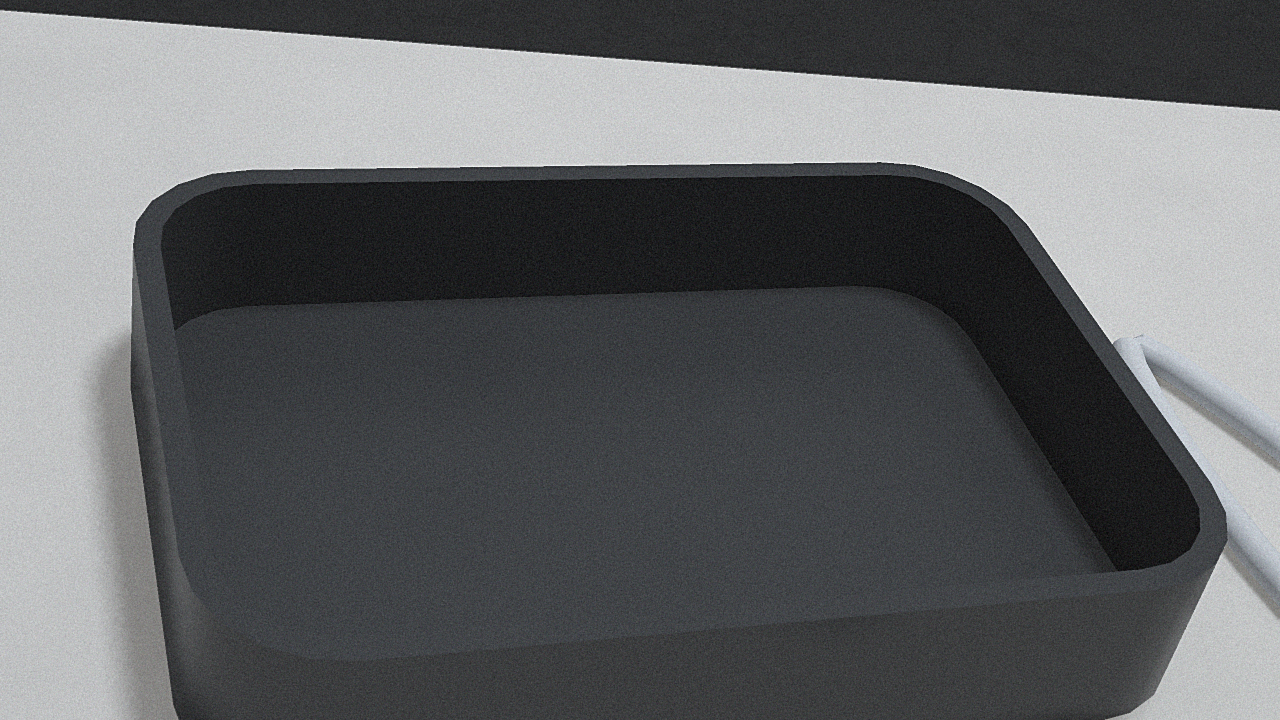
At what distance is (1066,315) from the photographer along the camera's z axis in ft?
1.08

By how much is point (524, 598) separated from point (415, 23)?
183.1 cm

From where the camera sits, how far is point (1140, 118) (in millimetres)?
445

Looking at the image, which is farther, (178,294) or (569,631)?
(178,294)

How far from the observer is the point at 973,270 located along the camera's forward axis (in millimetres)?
359

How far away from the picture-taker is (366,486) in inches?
12.01

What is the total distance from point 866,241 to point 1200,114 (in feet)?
0.42

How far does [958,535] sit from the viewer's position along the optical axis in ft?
1.05

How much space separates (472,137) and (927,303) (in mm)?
94

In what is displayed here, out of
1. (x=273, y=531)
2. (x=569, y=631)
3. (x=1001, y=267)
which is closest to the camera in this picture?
(x=569, y=631)

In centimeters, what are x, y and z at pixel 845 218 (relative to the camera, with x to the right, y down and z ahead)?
(3.7, -2.5, 35.8)

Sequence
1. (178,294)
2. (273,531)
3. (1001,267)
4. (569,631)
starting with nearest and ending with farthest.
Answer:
(569,631) < (273,531) < (178,294) < (1001,267)

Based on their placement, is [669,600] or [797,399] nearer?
[669,600]

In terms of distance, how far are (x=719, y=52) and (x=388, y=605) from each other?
1.88m

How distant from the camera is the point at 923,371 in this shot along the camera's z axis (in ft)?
1.16

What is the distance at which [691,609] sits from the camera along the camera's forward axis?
0.26 metres

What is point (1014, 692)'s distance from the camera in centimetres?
28.6

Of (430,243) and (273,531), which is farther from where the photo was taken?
(430,243)

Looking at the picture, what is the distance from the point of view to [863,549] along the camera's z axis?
1.026ft

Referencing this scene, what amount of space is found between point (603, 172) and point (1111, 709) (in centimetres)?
12.0

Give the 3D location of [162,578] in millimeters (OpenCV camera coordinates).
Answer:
(-66, 30, 277)

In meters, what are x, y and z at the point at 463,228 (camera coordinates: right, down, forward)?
(-0.029, -0.022, 0.337)

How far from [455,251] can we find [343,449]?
45mm
